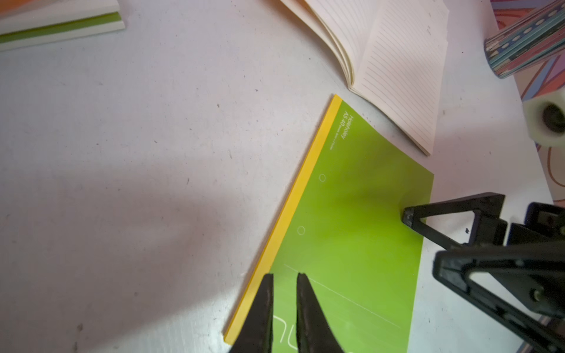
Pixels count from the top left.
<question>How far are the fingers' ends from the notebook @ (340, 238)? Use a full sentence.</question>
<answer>The Euclidean distance from the gripper fingertips to the notebook @ (340, 238) is 0.097 metres.</answer>
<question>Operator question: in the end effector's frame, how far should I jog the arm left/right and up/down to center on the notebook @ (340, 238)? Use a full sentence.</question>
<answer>To line the gripper up with the notebook @ (340, 238) in its own frame, it should move 0.051 metres to the right and 0.041 metres down.</answer>
